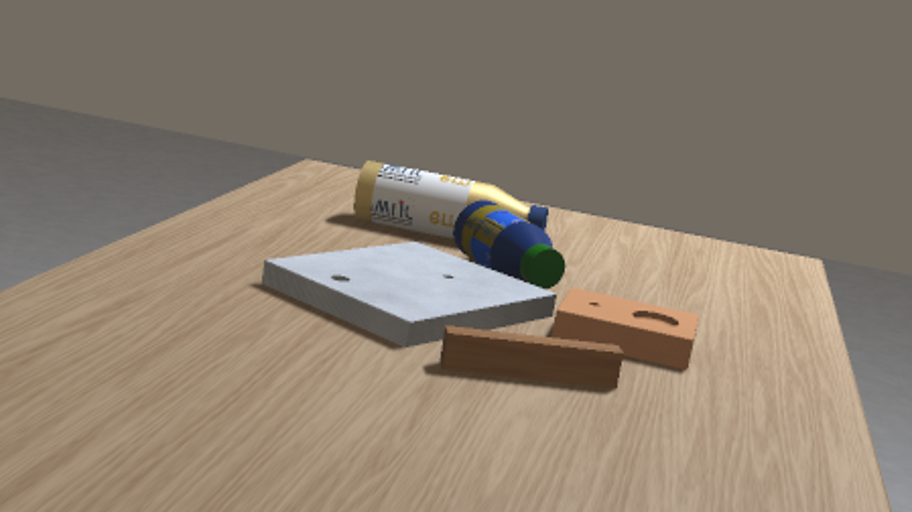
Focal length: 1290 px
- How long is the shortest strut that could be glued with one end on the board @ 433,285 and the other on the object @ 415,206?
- 3.1 in
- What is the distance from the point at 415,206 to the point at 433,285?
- 7.7 in
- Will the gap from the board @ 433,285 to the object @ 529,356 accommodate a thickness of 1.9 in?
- No
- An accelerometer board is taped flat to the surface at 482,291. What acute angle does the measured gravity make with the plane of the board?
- 90 deg
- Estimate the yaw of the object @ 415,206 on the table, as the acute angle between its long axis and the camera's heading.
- 80 deg
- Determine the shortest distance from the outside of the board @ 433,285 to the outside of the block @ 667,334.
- 0.3 in
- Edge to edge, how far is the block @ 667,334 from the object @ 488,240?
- 1.2 in
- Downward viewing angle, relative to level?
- 14 deg
